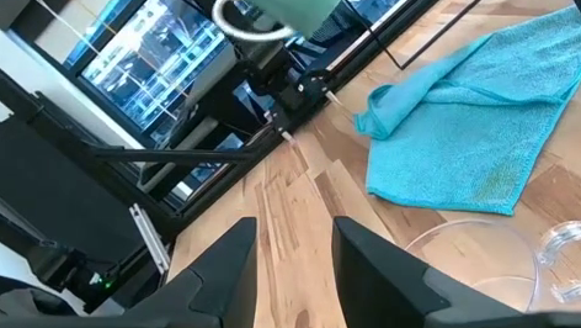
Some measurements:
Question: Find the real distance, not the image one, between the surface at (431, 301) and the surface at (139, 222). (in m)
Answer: As the crow flies, the surface at (431, 301) to the surface at (139, 222) is 0.774 meters.

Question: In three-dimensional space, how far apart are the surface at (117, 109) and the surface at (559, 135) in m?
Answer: Measured point to point, the surface at (117, 109) and the surface at (559, 135) are 3.273 meters apart.

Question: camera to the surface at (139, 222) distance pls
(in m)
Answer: The surface at (139, 222) appears at a camera distance of 0.762 meters.

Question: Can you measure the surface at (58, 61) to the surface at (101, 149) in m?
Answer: Between the surface at (58, 61) and the surface at (101, 149), the distance is 2.613 meters.

